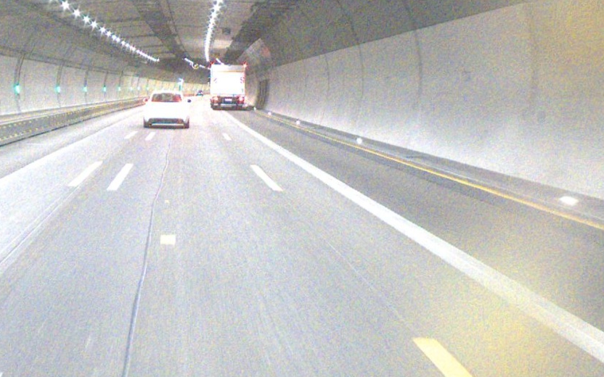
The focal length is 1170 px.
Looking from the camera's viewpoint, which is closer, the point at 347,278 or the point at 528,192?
the point at 347,278

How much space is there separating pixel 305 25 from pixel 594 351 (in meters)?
45.9

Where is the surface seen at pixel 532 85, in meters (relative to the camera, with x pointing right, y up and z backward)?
(4.07, 1.76, -21.11)

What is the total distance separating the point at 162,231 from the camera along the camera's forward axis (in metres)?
12.7

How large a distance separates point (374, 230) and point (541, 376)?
668 cm

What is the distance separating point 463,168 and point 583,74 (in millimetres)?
4674

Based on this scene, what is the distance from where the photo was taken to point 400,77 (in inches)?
1327

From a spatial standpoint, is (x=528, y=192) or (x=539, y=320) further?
(x=528, y=192)

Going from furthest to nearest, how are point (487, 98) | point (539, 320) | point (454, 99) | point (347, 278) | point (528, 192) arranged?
point (454, 99) > point (487, 98) > point (528, 192) > point (347, 278) > point (539, 320)

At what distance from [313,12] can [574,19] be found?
2949 centimetres

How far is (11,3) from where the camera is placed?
1872 inches

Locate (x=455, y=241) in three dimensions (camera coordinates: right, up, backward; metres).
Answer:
(1.58, -0.52, -12.36)

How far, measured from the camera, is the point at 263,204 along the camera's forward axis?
52.2 ft

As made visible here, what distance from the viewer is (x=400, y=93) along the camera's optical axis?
33.6m

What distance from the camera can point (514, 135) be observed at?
2177 cm

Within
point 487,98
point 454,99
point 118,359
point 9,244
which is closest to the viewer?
point 118,359

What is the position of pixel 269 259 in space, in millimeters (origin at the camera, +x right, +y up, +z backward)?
(-296, -613, -10716)

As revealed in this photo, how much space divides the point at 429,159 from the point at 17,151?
977cm

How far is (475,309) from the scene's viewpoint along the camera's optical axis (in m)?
8.70

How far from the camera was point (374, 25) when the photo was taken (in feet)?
119

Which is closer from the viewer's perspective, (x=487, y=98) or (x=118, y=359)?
(x=118, y=359)

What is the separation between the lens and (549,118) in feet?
65.8

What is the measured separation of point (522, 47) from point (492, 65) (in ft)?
6.99
